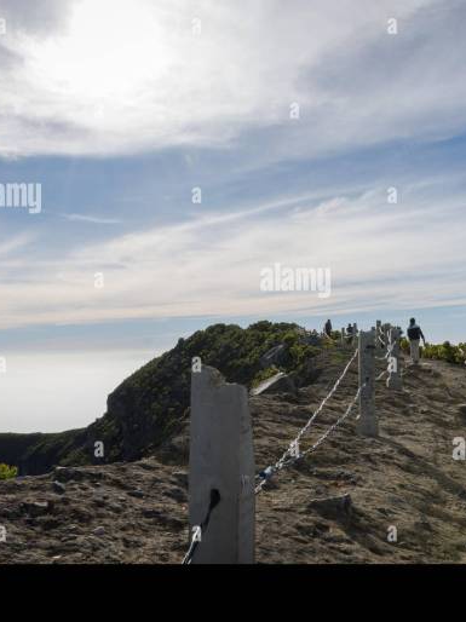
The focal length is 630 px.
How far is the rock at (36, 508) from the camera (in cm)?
518.4
